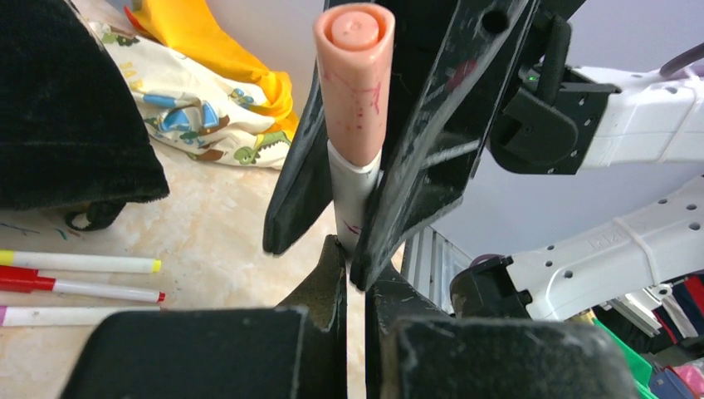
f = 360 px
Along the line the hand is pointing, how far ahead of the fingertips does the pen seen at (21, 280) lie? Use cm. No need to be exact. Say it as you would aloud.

Three centimetres

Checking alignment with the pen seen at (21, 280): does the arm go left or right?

Left

